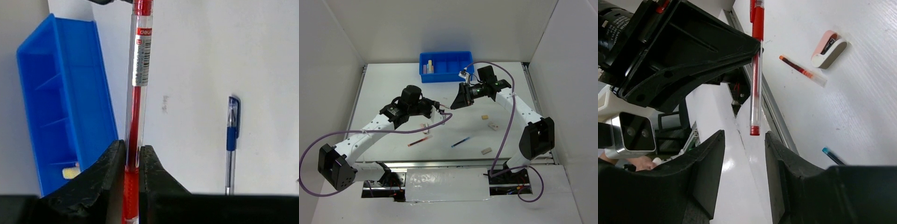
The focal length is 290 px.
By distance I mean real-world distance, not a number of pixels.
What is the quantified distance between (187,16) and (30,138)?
41.2 cm

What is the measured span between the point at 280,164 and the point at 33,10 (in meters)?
0.61

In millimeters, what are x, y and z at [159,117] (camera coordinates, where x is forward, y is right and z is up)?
(447, 15, -8)

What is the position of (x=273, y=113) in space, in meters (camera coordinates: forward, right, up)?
(0.318, 0.135, -0.002)

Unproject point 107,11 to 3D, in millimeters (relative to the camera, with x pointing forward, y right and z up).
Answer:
(513, -73, 176)

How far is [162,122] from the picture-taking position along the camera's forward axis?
0.44 meters

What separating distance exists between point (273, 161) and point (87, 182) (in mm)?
282

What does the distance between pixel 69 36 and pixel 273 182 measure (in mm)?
384

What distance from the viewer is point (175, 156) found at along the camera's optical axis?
0.43 metres

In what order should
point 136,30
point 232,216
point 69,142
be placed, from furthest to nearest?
point 69,142
point 136,30
point 232,216

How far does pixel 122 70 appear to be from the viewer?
499mm

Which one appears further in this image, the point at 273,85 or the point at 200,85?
the point at 200,85

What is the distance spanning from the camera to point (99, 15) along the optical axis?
1.742ft

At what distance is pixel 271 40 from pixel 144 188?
0.28 metres

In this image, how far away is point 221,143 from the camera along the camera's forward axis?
371 millimetres

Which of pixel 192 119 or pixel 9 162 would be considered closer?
pixel 192 119

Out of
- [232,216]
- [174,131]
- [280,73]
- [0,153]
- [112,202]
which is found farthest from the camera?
[0,153]

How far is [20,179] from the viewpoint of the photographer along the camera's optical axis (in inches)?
23.48

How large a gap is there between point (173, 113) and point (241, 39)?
0.463 feet

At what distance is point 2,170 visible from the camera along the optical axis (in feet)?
1.89

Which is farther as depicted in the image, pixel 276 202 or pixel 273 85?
pixel 273 85

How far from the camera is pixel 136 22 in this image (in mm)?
120

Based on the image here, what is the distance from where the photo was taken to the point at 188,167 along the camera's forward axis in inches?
16.30
